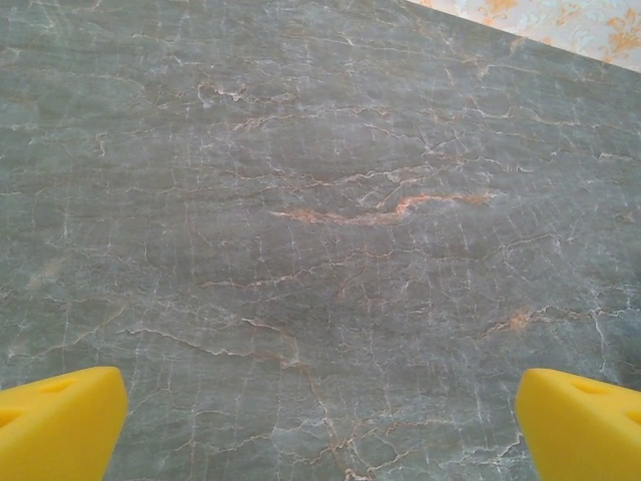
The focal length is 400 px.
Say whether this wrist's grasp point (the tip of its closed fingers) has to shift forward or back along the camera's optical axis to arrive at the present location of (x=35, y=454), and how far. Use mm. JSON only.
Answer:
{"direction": "back", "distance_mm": 28}

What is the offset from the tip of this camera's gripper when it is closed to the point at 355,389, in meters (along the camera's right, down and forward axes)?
(0.022, 0.052, 0.137)

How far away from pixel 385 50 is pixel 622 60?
0.921 feet

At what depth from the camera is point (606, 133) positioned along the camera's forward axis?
14.91 inches

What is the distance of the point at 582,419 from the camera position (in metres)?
0.073

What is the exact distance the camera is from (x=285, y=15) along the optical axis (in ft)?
1.264

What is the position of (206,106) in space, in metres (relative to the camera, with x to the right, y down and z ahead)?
(-0.087, -0.108, 0.314)

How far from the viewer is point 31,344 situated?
8.43 inches

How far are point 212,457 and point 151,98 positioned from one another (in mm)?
260

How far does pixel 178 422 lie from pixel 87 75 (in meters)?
0.271

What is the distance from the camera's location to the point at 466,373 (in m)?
0.245

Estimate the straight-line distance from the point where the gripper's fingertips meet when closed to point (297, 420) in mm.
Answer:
140

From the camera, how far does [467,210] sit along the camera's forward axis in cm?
30.6

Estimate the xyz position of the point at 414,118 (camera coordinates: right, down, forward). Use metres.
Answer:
(0.086, -0.108, 0.345)

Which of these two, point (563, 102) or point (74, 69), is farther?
point (563, 102)

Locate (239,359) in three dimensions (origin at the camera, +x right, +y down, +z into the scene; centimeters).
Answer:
(-4.4, 6.8, 22.8)

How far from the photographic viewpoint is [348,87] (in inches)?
13.80

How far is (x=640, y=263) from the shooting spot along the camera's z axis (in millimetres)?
310

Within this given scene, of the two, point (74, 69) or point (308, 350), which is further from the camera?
point (74, 69)

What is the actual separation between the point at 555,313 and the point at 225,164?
259 mm

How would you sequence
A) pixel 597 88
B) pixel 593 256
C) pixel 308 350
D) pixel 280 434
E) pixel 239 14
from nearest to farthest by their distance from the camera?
pixel 280 434 → pixel 308 350 → pixel 593 256 → pixel 239 14 → pixel 597 88

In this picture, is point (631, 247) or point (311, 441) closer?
point (311, 441)

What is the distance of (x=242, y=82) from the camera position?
13.09 inches

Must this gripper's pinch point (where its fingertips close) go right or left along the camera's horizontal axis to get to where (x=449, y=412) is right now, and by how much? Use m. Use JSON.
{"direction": "right", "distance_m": 0.078}

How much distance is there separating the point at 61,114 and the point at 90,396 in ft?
0.921

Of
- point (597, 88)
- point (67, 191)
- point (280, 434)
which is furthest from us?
point (597, 88)

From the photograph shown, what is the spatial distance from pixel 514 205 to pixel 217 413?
26.7 cm
